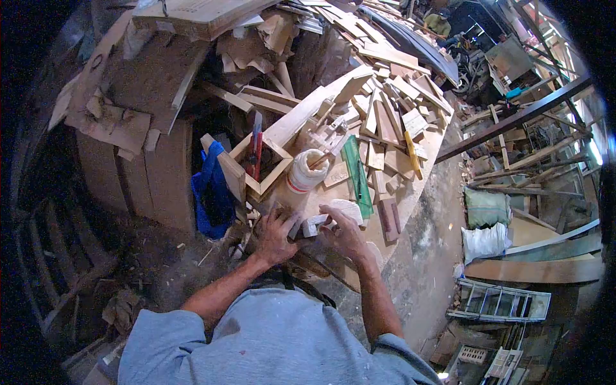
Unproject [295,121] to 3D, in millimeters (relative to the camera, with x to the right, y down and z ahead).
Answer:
(-44, -198, 476)

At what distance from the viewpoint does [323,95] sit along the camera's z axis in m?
0.510

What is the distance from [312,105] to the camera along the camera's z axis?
0.497m

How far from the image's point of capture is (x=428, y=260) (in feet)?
5.649

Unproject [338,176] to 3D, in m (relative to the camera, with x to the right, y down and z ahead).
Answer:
(0.072, -0.063, 0.562)

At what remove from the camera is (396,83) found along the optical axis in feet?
5.653

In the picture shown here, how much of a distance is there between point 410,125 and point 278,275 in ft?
2.281

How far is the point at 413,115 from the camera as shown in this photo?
667 millimetres

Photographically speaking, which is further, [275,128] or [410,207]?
[410,207]

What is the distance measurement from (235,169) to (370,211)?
40.2 centimetres

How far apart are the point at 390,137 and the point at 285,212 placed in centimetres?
42.1

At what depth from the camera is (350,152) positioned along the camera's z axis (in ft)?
1.902

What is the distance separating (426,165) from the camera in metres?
0.698

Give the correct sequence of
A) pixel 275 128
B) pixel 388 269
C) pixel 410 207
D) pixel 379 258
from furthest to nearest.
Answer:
pixel 388 269, pixel 410 207, pixel 379 258, pixel 275 128

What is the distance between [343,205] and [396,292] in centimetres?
149.3

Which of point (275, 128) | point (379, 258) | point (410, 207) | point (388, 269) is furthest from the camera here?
point (388, 269)

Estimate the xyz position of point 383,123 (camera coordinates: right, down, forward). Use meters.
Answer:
(0.237, -0.252, 0.598)

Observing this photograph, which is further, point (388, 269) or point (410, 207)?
point (388, 269)

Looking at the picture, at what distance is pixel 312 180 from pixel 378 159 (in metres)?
0.284

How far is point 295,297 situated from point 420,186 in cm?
58.1

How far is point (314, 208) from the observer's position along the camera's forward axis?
52.7 centimetres

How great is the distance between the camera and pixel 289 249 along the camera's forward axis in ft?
1.443
